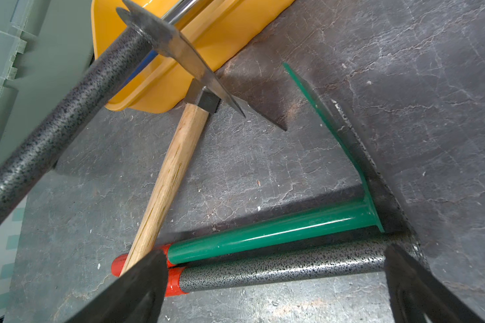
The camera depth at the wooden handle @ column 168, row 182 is 26cm.
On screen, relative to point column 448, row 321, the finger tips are higher.
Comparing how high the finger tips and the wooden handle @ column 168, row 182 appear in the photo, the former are lower.
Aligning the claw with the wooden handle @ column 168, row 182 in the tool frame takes 12cm to the left and 7cm down.
